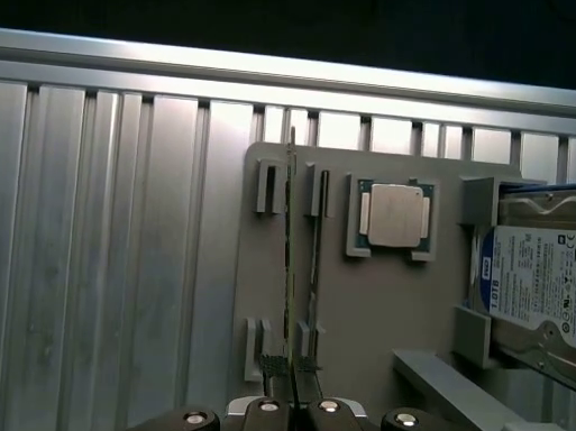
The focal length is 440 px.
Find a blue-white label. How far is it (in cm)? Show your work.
Position in the image: (540, 275)
Endpoints: (537, 328), (543, 229)
Span in pixels = sqrt((543 - 537)**2 + (328 - 229)**2) = 99 px
Real span ~ 5.6 cm
Depth = focal length * real span / span in pixels = 440 * 5.6 / 99 = 24.9 cm
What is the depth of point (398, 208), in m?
0.307
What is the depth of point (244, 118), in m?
0.320
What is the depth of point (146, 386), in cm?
30.9
